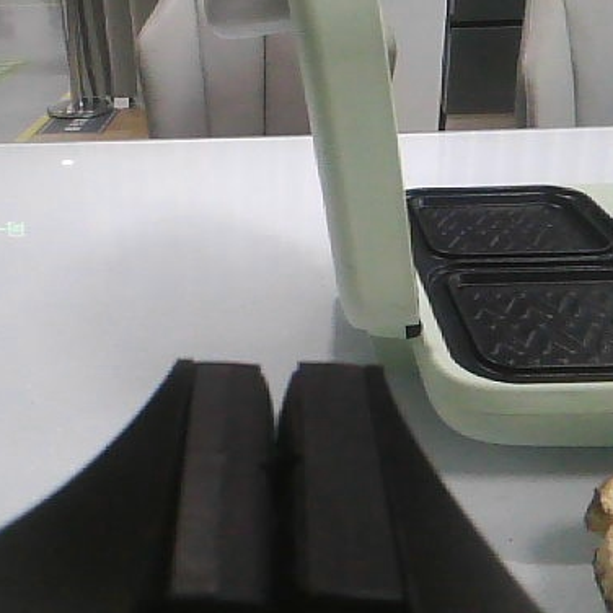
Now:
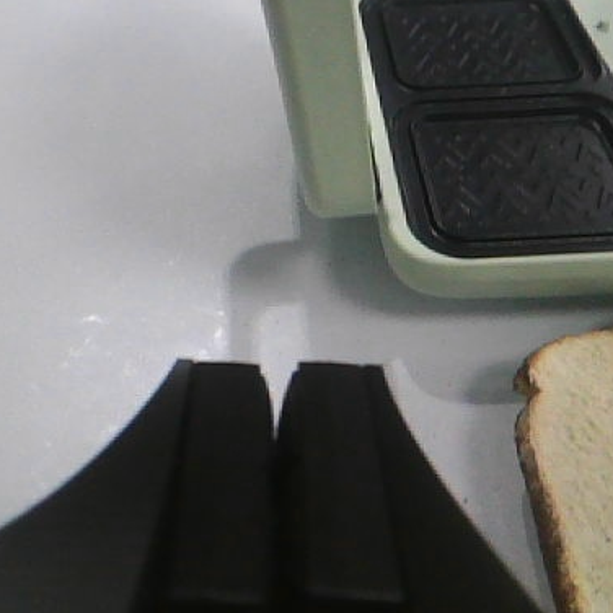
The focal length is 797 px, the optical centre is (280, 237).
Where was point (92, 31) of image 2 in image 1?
[136, 241]
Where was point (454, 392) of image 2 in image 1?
[517, 548]
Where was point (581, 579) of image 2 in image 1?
out of view
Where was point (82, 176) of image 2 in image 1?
[114, 348]
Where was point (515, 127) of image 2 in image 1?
[554, 287]
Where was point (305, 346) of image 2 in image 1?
hidden
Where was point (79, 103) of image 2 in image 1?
[118, 292]
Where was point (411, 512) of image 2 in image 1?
on the gripper
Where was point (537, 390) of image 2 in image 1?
out of view
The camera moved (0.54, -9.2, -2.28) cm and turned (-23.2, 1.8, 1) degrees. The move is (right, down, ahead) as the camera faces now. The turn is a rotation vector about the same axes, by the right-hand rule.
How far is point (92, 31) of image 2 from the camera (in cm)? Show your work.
Same point in image 1: (136, 241)
Lens distortion: small
Corrected for the turn = (136, 241) rotated by (23.2, -1.8, -1) degrees = (93, -98)
Disparity in y = -98 - 31 = -129 px
Pixels from centre = -98 - 237 = -335 px
Depth = (focal length · move down - pixels from centre · move ahead) / disparity = (797 · (-9.2) - (-335) · (-2.28)) / (-129) = (-7332.4 - 763.8) / (-129) = -8096.2 / (-129) = 62.8 cm
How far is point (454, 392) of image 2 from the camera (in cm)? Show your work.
Same point in image 1: (517, 548)
Lens distortion: small
Corrected for the turn = (517, 548) rotated by (23.2, -1.8, -1) degrees = (477, 206)
Disparity in y = 206 - 392 = -186 px
Pixels from centre = 206 - 237 = -31 px
Depth = (focal length · move down - pixels from centre · move ahead) / disparity = (797 · (-9.2) - (-31) · (-2.28)) / (-186) = (-7332.4 - 70.68) / (-186) = -7403.08 / (-186) = 39.8 cm
